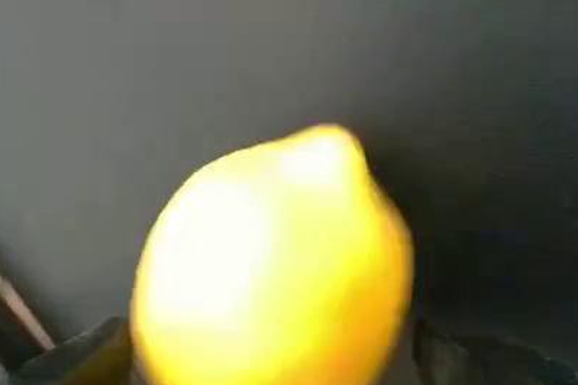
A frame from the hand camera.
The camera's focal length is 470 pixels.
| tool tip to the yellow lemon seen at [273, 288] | 3.2 centimeters. |
